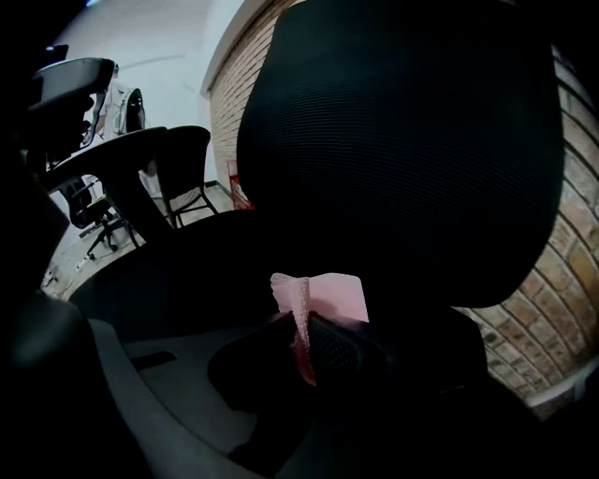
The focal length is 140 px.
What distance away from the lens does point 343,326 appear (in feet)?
0.241

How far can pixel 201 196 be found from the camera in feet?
2.069

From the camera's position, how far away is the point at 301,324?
0.099 metres

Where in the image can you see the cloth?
(322, 294)

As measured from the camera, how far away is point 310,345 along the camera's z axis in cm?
9.8

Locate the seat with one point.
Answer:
(178, 272)

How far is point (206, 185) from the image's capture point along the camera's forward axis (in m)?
2.211

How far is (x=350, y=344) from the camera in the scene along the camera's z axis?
0.194ft

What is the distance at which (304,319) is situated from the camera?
100mm

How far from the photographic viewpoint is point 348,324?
77 mm
